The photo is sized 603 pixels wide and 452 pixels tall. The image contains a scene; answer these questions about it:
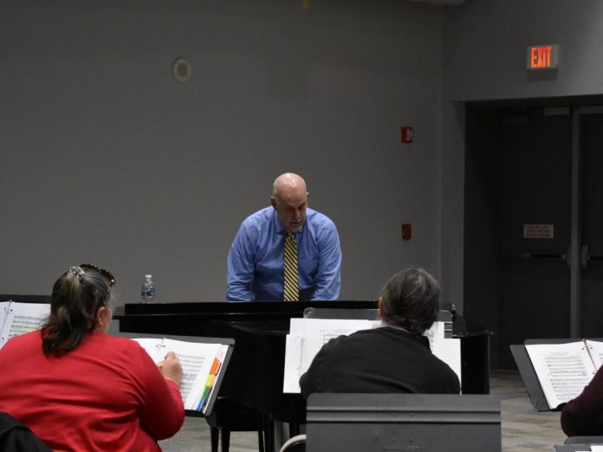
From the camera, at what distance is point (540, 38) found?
1529 cm

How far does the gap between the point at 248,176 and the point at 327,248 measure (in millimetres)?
4456

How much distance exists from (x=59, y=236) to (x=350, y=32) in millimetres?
3454

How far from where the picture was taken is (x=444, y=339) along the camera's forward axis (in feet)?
23.1

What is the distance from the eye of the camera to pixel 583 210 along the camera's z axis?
1617 centimetres

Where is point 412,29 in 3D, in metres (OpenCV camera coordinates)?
(0.89, -1.58, 16.09)

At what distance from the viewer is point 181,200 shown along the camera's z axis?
1401 centimetres

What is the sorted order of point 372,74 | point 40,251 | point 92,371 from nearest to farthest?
point 92,371
point 40,251
point 372,74

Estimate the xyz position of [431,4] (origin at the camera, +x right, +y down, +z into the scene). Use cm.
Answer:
(107, -181, 1638)

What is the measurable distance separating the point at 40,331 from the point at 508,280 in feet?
38.1

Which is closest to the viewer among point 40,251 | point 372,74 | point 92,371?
point 92,371

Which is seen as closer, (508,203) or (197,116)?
(197,116)

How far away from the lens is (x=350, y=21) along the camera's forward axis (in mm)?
15394

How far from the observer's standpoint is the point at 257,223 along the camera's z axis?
10.2 meters

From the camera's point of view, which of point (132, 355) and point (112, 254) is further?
point (112, 254)

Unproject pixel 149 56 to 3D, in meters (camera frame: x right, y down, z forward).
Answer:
(-1.04, -1.15, 13.65)

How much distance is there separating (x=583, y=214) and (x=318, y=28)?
9.10ft

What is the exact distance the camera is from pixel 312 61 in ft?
49.5

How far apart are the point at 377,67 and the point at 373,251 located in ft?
4.77

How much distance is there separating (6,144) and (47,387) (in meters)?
7.35

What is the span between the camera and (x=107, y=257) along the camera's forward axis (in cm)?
1339

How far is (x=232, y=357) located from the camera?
8.50 metres

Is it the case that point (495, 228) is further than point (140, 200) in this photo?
Yes
